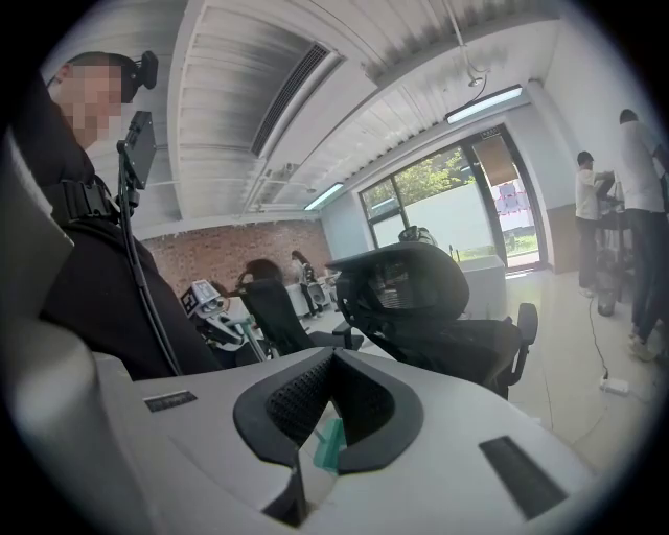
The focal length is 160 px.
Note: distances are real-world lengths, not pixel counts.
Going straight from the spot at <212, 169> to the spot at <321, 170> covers 275 centimeters.
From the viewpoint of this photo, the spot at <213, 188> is 312 centimeters away.
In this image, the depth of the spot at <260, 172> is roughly 298 centimeters.
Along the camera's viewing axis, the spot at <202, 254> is 371 centimeters out.
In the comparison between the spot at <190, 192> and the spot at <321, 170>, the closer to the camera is the spot at <190, 192>.
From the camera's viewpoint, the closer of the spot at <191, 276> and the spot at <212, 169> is the spot at <212, 169>.
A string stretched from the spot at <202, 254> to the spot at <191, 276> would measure 67 centimeters.
